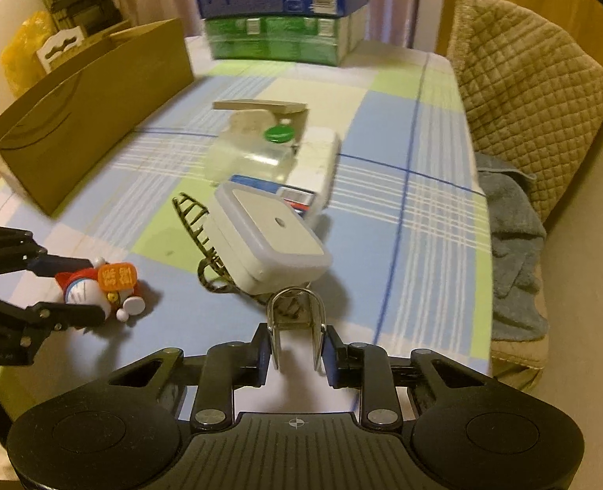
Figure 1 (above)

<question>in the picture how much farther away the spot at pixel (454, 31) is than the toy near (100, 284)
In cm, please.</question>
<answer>25.0cm.</answer>
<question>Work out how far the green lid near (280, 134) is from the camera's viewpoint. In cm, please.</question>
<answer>27.2cm.</answer>
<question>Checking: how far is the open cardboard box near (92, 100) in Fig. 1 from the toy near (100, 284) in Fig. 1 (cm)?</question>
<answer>26.9cm.</answer>
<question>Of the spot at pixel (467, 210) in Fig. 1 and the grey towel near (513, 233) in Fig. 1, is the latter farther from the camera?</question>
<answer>Yes.</answer>
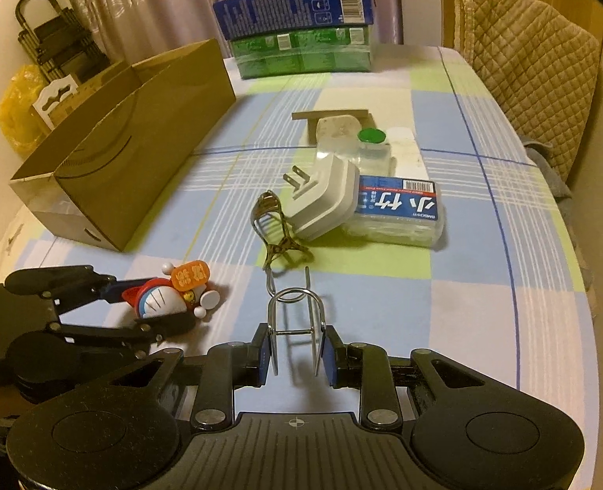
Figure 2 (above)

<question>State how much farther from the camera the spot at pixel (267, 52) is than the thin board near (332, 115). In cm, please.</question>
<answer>15.4cm.</answer>
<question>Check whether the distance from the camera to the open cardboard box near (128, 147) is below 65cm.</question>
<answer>Yes.</answer>
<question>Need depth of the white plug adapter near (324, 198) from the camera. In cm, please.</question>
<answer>21.5cm.</answer>
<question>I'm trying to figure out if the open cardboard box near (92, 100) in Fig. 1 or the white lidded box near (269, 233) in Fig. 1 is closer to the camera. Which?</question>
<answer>The white lidded box.</answer>
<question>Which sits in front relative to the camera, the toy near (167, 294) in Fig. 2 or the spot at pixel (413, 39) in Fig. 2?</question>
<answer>The toy near (167, 294) in Fig. 2.</answer>
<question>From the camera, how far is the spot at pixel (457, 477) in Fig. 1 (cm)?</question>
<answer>3.4cm.</answer>
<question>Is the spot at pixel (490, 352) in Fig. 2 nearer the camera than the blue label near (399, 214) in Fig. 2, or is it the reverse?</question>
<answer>The spot at pixel (490, 352) in Fig. 2.</answer>
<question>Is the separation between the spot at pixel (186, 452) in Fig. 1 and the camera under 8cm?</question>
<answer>Yes.</answer>
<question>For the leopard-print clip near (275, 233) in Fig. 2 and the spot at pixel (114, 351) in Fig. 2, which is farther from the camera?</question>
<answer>The leopard-print clip near (275, 233) in Fig. 2.</answer>
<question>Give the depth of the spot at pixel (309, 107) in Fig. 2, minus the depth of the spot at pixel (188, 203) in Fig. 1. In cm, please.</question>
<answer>14.0cm.</answer>
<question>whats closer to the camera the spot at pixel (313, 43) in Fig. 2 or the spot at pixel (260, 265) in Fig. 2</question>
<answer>The spot at pixel (260, 265) in Fig. 2.</answer>
